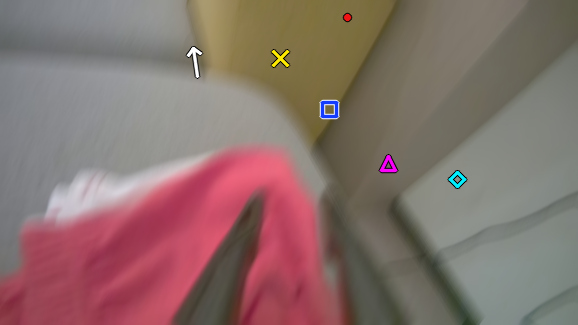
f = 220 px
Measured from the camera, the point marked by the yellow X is three hundred ninety-nine millimetres away.
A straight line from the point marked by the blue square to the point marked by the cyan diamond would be four hundred one millimetres long.
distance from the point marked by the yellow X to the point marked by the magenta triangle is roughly three hundred five millimetres
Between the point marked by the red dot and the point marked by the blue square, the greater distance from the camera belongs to the point marked by the blue square.
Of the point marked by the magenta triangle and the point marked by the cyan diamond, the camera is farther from the point marked by the cyan diamond.
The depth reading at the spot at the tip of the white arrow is four hundred twenty-eight millimetres.
